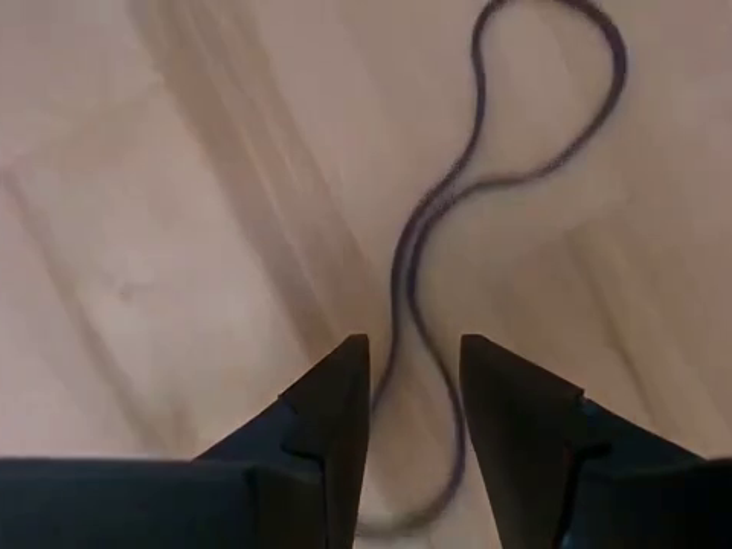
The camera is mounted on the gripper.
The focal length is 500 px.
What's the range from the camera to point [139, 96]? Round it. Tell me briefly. Estimated at 13 centimetres.
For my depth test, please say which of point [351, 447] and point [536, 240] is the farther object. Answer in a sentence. I think point [536, 240].
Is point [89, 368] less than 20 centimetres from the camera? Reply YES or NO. YES.
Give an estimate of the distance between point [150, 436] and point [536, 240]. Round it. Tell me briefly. Just about 11 centimetres.
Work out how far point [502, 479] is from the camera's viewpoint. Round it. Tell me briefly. Depth: 8 centimetres.
